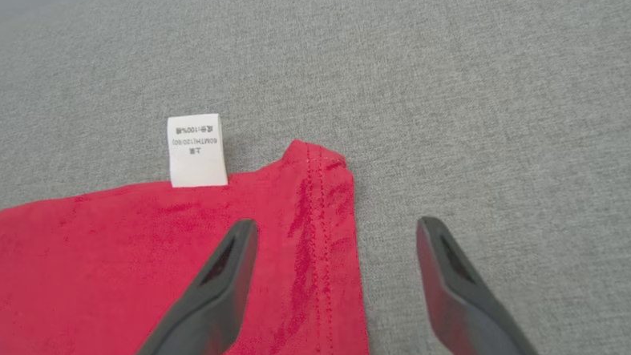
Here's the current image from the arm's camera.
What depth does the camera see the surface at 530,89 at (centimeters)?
Close to 16 centimeters.

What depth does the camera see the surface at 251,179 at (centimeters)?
Close to 17 centimeters.

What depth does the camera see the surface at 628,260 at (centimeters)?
Close to 13 centimeters.

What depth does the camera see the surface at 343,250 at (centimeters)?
Close to 15 centimeters.

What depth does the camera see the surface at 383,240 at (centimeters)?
Close to 15 centimeters.

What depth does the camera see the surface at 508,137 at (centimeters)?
Close to 16 centimeters.

